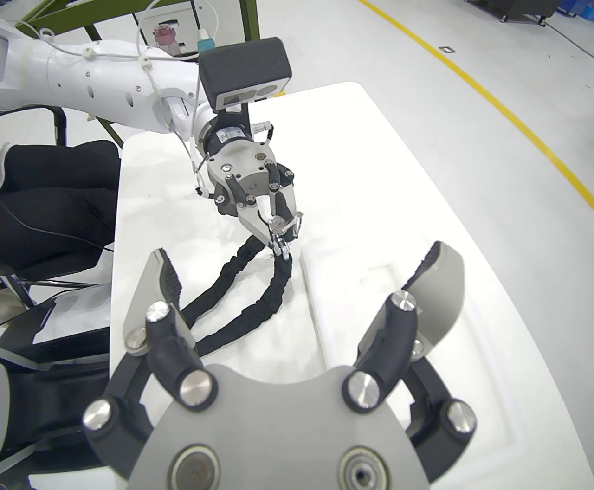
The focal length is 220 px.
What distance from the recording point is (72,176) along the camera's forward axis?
21.84 inches

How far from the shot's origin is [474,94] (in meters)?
1.493

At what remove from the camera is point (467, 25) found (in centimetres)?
202.3

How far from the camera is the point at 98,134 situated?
1529 mm

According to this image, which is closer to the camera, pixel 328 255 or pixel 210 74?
pixel 210 74

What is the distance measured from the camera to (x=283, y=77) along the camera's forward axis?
17.2 centimetres

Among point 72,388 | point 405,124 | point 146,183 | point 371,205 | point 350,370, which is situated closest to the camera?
point 350,370

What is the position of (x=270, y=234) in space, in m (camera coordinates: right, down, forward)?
(-0.015, -0.003, 0.209)

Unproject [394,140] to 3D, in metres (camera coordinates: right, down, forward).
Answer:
(0.235, -0.212, 0.466)

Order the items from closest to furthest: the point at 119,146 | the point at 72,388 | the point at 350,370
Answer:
the point at 350,370 < the point at 72,388 < the point at 119,146

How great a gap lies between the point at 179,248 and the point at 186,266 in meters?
0.038

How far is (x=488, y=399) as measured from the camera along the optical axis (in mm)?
237

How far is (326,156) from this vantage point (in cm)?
45.4

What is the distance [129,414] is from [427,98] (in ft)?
6.830

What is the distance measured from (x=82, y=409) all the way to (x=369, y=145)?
939mm

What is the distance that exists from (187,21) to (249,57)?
197.1 centimetres

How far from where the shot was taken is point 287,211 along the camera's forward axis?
21.5cm

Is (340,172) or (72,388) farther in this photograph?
(72,388)

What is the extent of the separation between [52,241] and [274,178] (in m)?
0.600

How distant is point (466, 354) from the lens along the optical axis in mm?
261

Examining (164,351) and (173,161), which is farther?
(173,161)

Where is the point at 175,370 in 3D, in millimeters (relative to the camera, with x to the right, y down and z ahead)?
(-33, 40, 66)

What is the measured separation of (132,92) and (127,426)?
345 mm
